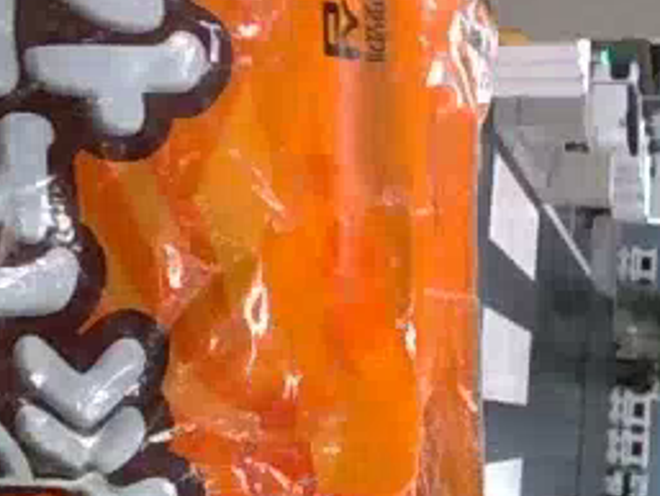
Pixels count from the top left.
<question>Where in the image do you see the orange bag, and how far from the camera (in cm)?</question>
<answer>(306, 242), 18.8 centimeters</answer>
